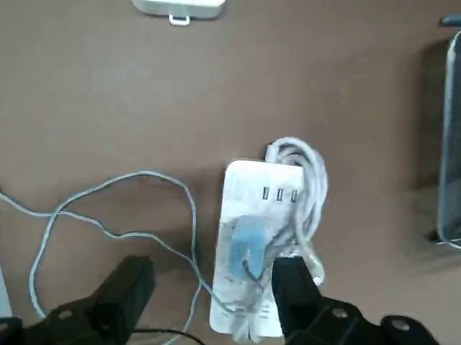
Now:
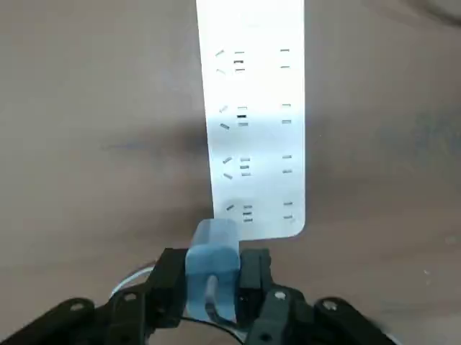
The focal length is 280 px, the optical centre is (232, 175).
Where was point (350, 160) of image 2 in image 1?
out of view
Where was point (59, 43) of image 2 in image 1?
out of view
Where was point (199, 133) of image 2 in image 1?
out of view
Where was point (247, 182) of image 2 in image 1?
out of view
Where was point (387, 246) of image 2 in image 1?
[308, 56]
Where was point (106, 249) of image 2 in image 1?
out of view
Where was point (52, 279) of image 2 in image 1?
out of view
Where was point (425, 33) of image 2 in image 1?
out of view
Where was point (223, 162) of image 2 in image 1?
out of view
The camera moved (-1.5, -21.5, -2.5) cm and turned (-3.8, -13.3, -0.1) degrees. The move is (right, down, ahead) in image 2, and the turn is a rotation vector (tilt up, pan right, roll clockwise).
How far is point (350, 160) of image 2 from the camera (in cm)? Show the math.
Match in image 1: out of view, so can't triangulate
Depth by eye ~ 25.6 cm
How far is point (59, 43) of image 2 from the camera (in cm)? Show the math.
Match in image 1: out of view, so can't triangulate
Depth by eye ~ 21.8 cm
